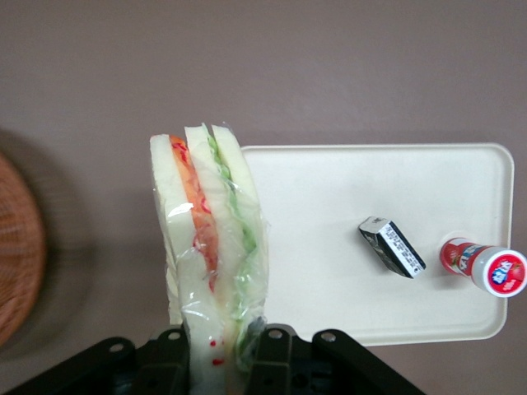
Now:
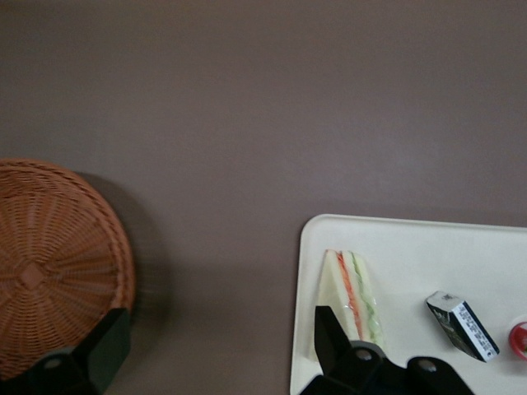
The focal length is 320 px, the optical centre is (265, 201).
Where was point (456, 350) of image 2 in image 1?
[390, 272]
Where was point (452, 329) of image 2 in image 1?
[381, 251]
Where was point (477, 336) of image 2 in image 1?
[404, 254]
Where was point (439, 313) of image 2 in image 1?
[369, 237]
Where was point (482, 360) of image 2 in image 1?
[410, 276]
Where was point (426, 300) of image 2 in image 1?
[358, 227]
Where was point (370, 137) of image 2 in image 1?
[290, 59]
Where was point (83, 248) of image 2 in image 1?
out of view
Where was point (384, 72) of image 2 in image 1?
out of view
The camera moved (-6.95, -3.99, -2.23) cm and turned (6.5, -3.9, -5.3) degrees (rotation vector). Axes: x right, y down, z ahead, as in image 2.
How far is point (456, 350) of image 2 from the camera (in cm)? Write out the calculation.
Same point in image 1: (390, 272)
Lens distortion: small
With the camera's turn undone = (390, 272) rotated by (-6.5, 3.9, 5.3) degrees = (411, 327)
Disparity in x = 411 − 456 = -45 px
Pixels from centre = 411 − 265 = 146 px
Depth = (focal length × move right − pixels from centre × move ahead) / disparity = (320 × (-6.95) − 146 × (-2.23)) / (-45) = (-2224 − (-325.58)) / (-45) = -1898.42 / (-45) = 42.2 cm
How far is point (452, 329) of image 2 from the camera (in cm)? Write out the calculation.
Same point in image 1: (381, 251)
Lens distortion: small
With the camera's turn undone = (381, 251) rotated by (-6.5, 3.9, 5.3) degrees = (403, 303)
Disparity in x = 403 − 452 = -49 px
Pixels from centre = 403 − 265 = 138 px
Depth = (focal length × move right − pixels from centre × move ahead) / disparity = (320 × (-6.95) − 138 × (-2.23)) / (-49) = (-2224 − (-307.74)) / (-49) = -1916.26 / (-49) = 39.1 cm
